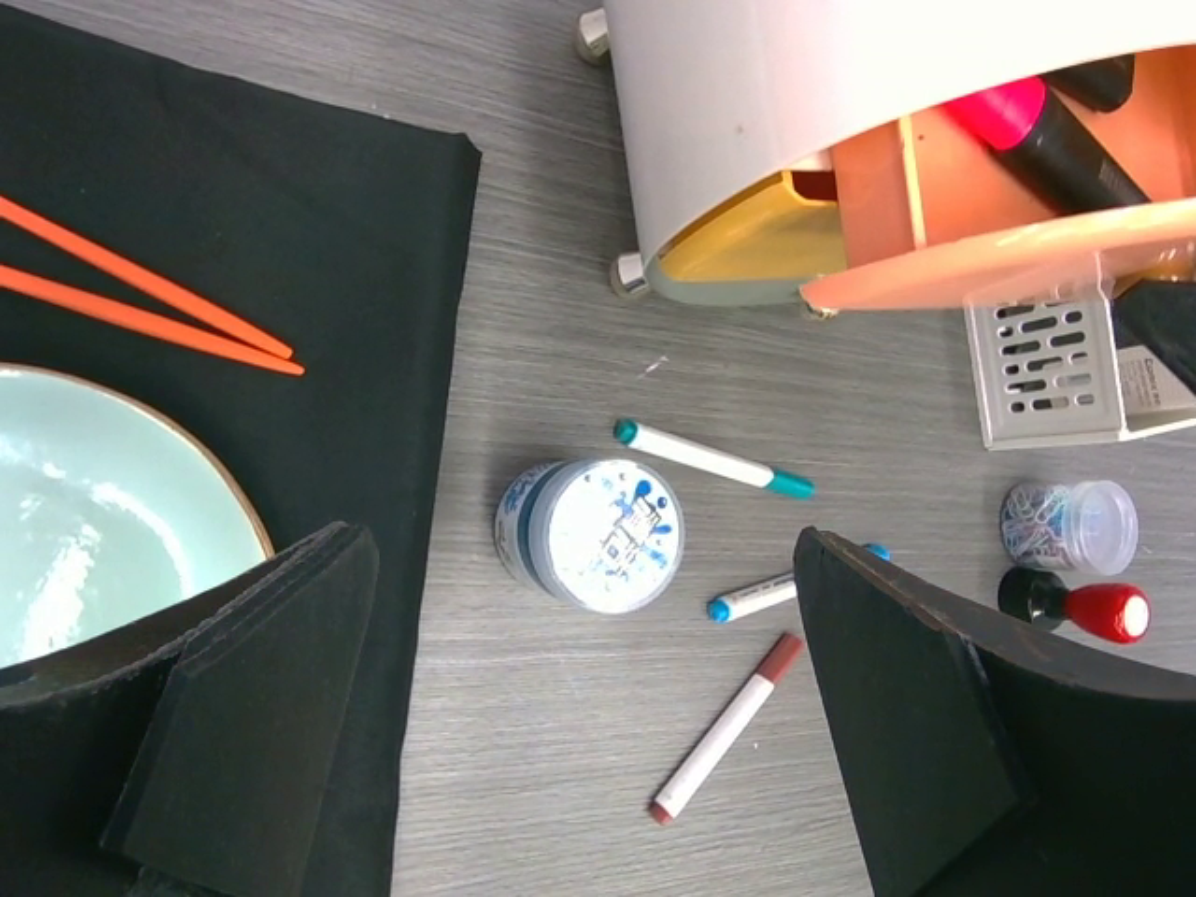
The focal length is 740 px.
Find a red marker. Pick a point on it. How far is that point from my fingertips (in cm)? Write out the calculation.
Where the fingertips would meet: at (583, 542), depth ≈ 14.9 cm
Red marker: at (729, 727), depth ≈ 38.7 cm
Forward = object depth - fingertip depth = 38.7 - 14.9 = 23.8 cm
Right of the fingertips ≈ 7.2 cm
Down from the fingertips ≈ 12.8 cm
Total distance = sqrt(forward^2 + right^2 + down^2) = sqrt(23.8^2 + 7.2^2 + 12.8^2) = 28.0 cm
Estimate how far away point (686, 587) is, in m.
0.390
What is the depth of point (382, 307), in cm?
32.6
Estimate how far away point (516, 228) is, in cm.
36.2
